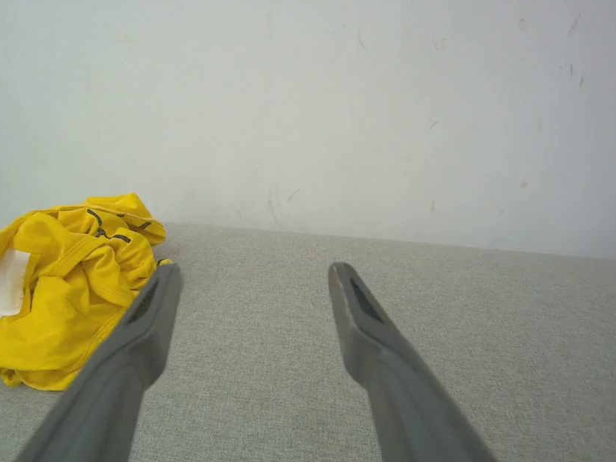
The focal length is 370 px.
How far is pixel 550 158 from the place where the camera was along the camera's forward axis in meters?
0.581

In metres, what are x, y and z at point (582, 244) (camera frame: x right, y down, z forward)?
(0.452, 0.022, 0.649)

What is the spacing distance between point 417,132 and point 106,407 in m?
0.578

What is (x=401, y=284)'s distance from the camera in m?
0.388

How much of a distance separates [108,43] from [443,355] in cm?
60.3

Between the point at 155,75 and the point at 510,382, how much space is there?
0.584m

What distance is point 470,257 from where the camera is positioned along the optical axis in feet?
1.517

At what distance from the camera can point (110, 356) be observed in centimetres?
6.7

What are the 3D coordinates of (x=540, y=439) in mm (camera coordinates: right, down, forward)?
(145, 130, 244)

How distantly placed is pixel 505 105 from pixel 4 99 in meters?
0.809

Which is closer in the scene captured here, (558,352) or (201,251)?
(558,352)

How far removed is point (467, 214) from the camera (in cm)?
63.5

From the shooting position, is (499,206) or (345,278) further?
(499,206)

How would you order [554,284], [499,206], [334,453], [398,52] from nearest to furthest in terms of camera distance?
[334,453] → [554,284] → [398,52] → [499,206]

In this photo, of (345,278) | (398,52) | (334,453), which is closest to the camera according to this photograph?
(345,278)

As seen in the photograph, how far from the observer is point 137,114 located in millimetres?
577

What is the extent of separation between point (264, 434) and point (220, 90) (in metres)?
0.484

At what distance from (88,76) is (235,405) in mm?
566

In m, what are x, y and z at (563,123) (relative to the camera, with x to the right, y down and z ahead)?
(0.364, -0.154, 0.554)

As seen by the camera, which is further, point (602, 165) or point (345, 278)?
point (602, 165)

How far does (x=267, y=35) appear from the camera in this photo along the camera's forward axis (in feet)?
1.683

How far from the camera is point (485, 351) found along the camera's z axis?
0.306 m

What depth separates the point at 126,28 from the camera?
51.3cm
